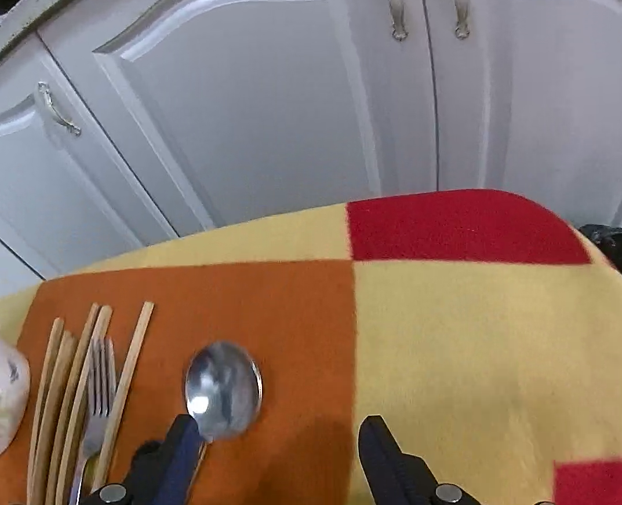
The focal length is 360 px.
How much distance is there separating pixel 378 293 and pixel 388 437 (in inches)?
3.07

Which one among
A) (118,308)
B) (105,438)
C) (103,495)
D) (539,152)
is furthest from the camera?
(539,152)

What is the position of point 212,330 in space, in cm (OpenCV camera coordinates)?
(-5.0, 3.9, 17.2)

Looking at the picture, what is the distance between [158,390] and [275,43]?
15.00 inches

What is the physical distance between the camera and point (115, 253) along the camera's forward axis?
667 millimetres

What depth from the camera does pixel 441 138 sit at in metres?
0.454

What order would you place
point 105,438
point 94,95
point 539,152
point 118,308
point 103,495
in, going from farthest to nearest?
point 539,152 → point 94,95 → point 118,308 → point 105,438 → point 103,495

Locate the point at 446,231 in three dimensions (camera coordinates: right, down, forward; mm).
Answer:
(71, -13, 180)

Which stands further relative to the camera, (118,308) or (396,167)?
(396,167)

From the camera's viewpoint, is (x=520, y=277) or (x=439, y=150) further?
(x=439, y=150)

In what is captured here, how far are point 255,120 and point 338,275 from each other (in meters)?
0.343

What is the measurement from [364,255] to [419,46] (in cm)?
32.2

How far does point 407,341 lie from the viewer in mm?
146

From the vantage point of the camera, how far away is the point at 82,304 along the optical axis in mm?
212

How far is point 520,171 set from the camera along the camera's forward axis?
47.1cm

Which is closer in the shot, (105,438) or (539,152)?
(105,438)

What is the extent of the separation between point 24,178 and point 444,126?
0.684 metres

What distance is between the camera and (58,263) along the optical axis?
0.696 m

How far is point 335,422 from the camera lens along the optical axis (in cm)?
12.9

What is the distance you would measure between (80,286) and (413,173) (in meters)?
0.447

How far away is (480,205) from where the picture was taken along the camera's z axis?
18.8 cm

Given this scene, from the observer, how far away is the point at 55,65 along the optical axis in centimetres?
34.7

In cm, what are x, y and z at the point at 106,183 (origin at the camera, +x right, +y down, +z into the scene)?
(-33.1, -13.2, 52.0)
